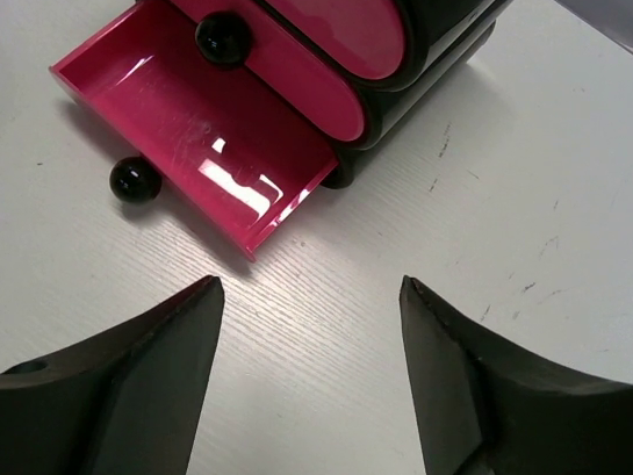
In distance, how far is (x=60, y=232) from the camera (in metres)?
0.29

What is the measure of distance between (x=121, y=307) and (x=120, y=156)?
105 millimetres

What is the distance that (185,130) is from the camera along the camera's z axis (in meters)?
0.32

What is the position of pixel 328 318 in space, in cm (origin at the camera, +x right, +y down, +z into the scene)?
(0.8, 5.5, 30.8)

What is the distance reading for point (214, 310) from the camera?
14.3 centimetres

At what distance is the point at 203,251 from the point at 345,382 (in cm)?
12.8

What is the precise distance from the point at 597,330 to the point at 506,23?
291 mm

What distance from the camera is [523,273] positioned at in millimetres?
347

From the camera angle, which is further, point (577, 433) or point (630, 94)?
point (630, 94)

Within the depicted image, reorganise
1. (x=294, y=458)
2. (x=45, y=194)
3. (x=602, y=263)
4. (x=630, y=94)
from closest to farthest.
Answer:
1. (x=294, y=458)
2. (x=45, y=194)
3. (x=602, y=263)
4. (x=630, y=94)

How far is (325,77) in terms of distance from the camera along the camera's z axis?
0.23 meters

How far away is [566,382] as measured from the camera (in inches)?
2.63

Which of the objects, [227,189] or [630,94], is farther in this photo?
[630,94]

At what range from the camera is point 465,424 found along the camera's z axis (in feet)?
0.27

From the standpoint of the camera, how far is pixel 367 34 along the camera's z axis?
0.20 meters

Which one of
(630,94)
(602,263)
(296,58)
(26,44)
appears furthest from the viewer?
(630,94)

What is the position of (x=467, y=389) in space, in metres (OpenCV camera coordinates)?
(0.027, 0.028, 0.081)

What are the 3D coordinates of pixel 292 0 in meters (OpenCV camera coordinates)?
(-0.011, -0.110, 0.210)

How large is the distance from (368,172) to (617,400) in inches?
12.35

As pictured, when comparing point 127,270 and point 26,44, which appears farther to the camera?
point 26,44

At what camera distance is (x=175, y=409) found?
10.8 centimetres

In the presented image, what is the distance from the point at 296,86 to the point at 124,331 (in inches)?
7.62

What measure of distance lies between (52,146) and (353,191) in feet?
0.69
